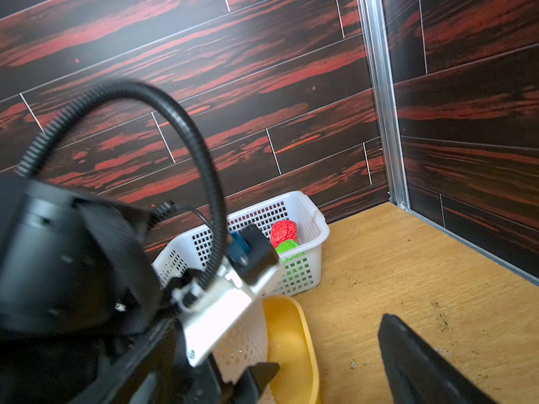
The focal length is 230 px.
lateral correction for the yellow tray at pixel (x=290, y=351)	right
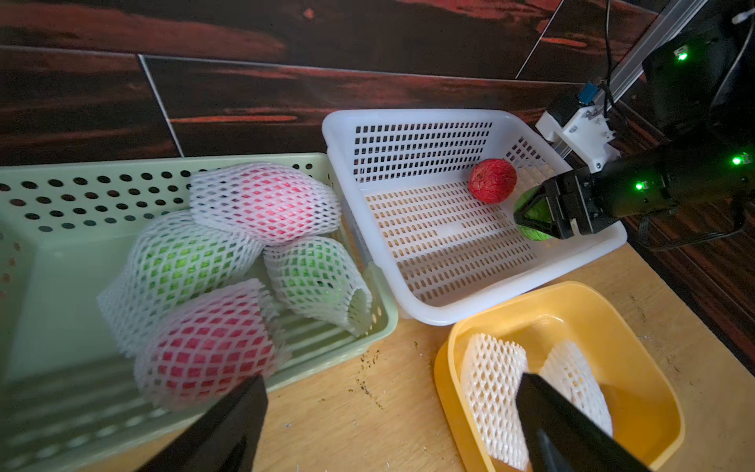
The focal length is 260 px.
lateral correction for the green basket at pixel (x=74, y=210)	left
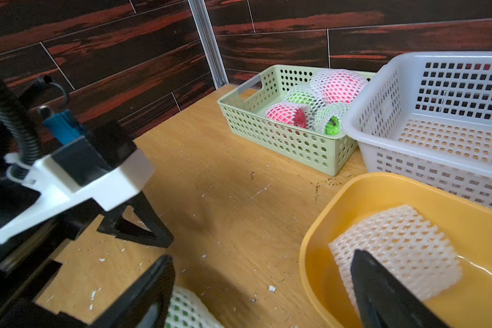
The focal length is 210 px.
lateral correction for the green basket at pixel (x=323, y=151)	right
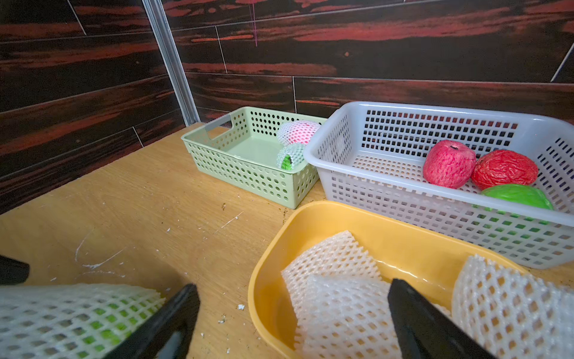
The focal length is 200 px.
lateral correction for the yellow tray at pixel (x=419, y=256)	right
